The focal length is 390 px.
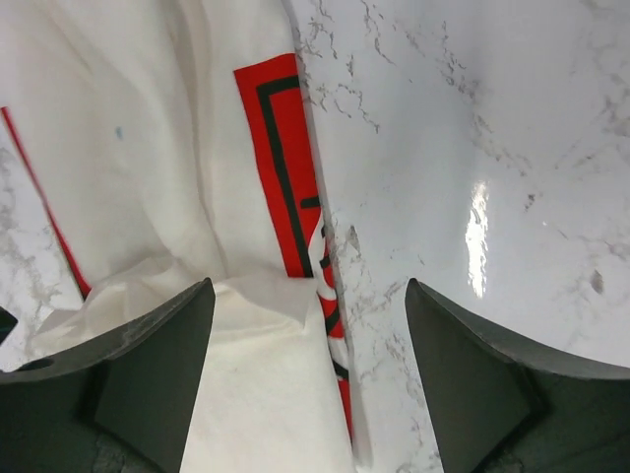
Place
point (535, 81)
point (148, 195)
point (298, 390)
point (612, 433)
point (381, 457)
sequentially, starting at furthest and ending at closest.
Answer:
point (381, 457) > point (298, 390) > point (148, 195) > point (535, 81) > point (612, 433)

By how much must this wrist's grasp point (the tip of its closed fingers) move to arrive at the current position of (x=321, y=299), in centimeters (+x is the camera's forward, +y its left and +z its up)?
(8.3, -0.7, -1.6)

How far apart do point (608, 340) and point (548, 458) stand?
18.4cm

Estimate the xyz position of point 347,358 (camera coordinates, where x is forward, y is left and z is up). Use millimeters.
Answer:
(251, -23, -79)

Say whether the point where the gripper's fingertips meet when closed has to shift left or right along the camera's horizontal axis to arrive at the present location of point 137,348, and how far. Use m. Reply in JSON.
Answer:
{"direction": "left", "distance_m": 0.038}

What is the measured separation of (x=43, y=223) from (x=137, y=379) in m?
0.264

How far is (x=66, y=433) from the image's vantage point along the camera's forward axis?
62 millimetres

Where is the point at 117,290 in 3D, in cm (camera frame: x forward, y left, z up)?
(22.8, 11.7, -3.1)

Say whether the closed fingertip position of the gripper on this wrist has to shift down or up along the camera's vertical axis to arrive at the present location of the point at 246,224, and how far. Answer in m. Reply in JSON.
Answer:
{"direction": "up", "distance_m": 0.029}

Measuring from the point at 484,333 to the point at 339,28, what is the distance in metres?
0.165

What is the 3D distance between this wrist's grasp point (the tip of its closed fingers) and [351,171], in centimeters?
8.9

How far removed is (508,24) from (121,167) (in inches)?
8.84

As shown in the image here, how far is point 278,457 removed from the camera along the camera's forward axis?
261 millimetres

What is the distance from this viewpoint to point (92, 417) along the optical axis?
0.069m

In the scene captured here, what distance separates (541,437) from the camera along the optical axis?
63 mm

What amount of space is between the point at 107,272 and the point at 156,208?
67 mm

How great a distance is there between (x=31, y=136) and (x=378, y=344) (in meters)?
0.248

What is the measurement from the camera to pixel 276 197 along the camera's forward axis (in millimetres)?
220

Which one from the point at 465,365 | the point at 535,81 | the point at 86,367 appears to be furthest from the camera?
the point at 535,81

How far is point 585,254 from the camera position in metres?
0.194

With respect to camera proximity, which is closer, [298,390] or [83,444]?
[83,444]

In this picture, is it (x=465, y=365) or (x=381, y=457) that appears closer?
(x=465, y=365)

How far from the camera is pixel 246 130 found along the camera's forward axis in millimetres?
219

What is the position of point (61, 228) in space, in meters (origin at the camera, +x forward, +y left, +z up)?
(0.247, 0.163, 0.006)

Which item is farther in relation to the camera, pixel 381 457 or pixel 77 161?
pixel 381 457

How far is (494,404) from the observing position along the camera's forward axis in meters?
0.078

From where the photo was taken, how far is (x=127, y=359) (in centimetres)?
8.2
